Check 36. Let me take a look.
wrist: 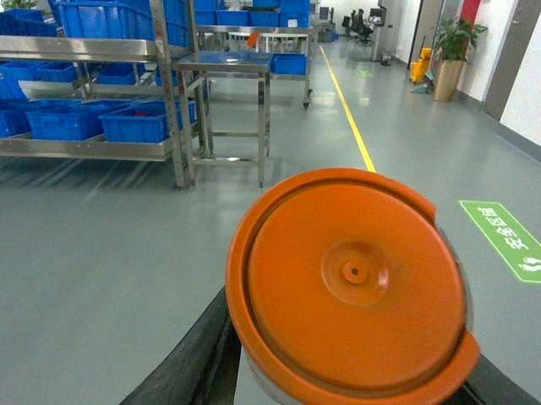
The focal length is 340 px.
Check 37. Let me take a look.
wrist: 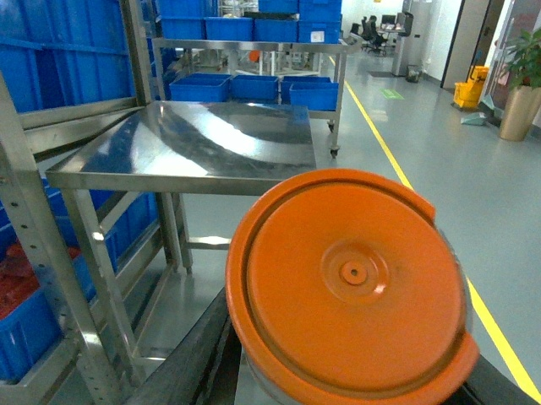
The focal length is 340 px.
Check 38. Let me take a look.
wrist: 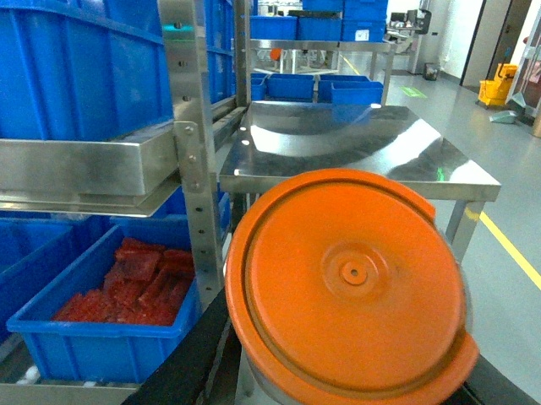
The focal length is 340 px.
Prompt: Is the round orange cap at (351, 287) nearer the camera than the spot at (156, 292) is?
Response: Yes

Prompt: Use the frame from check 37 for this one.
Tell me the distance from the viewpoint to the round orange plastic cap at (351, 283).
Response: 67 millimeters

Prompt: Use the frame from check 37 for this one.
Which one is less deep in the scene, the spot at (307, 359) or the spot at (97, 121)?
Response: The spot at (307, 359)

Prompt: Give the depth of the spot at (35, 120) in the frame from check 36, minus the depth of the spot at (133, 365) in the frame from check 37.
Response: 988 millimeters

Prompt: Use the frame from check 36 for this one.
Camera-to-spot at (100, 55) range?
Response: 1716 millimeters

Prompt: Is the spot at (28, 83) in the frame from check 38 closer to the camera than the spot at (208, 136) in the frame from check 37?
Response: Yes

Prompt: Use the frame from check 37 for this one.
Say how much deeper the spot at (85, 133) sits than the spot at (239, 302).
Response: 762 millimeters

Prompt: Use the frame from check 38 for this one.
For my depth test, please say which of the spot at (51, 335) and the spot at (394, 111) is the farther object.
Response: The spot at (394, 111)

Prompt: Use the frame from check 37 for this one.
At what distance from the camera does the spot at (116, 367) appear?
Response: 1093 millimeters

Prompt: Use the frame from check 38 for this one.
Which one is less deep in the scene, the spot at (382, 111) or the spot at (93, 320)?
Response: The spot at (93, 320)

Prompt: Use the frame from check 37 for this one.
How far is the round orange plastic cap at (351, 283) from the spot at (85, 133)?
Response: 922 millimeters

